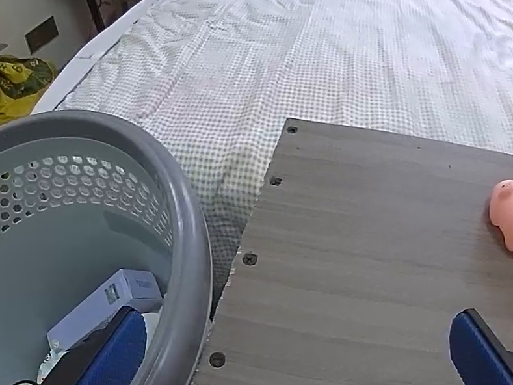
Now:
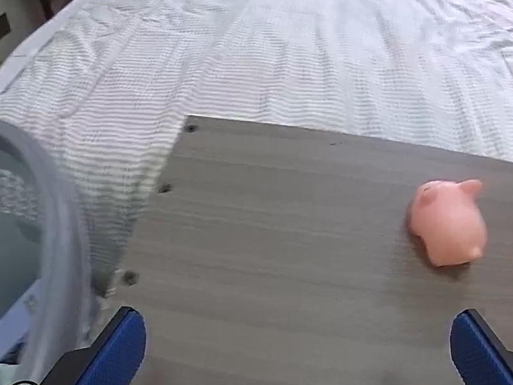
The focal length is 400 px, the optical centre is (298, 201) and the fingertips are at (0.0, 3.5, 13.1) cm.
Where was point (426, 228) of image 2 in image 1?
[504, 219]
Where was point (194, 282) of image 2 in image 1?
[309, 262]
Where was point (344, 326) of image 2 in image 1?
[441, 299]
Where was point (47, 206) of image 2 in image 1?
[172, 192]
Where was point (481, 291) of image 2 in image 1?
out of view
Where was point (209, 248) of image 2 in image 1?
[321, 234]
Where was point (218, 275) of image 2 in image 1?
[330, 256]
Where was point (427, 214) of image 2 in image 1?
[504, 207]
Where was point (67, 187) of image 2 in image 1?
[186, 176]
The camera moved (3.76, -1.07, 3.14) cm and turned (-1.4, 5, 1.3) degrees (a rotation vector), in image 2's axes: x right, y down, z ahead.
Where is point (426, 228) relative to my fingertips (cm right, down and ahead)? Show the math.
Match in image 1: (504, 219)
Lens distortion: too large to triangulate
Depth by eye ≈ 18.6 cm
Right of the camera ≈ 6.2 cm
Down from the camera ≈ 1.3 cm
Offset = (right, down, depth) − fingertips = (6.2, 1.3, 18.6) − (0.0, 3.5, 13.1) = (6.2, -2.2, 5.5) cm
Would closing now pinch that exact spot? no
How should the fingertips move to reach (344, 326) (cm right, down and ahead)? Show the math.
Match in image 1: (441, 299)
Lens distortion: too large to triangulate
Depth by eye ≈ 17.2 cm
Right of the camera ≈ 2.0 cm
Down from the camera ≈ 5.6 cm
Offset = (right, down, depth) − fingertips = (2.0, 5.6, 17.2) − (0.0, 3.5, 13.1) = (2.0, 2.1, 4.1) cm
Would closing now pinch that exact spot? no
